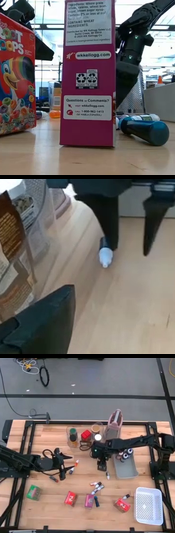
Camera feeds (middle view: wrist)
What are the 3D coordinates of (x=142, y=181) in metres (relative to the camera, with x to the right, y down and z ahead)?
(0.053, -0.082, 0.239)

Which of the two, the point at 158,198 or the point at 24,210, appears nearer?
the point at 158,198

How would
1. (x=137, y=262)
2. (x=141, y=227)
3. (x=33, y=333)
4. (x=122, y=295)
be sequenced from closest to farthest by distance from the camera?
(x=33, y=333), (x=122, y=295), (x=137, y=262), (x=141, y=227)

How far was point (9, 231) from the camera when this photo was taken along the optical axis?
244mm

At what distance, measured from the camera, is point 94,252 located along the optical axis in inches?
13.80

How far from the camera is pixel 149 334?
0.253 m

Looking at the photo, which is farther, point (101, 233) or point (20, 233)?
point (101, 233)

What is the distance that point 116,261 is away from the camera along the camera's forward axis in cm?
33.1

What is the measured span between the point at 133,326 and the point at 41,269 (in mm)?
146

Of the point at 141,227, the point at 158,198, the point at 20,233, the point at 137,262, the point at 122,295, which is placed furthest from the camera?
the point at 141,227

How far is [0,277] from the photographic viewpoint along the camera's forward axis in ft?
0.826

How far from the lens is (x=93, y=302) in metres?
0.292

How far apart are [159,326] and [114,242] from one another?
0.109m

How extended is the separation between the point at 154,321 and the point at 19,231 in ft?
0.530

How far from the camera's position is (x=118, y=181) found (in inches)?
8.33

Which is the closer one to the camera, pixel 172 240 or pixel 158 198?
pixel 158 198

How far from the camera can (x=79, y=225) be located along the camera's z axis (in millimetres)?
399

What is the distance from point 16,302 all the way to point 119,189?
15.7 centimetres

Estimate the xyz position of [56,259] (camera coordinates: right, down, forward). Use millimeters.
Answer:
(-40, -10, 353)

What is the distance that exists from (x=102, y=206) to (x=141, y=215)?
0.394 ft

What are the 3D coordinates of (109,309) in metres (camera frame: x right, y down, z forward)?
(0.025, 0.046, 0.282)

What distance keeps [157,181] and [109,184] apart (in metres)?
0.050

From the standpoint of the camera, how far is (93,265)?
1.094 feet
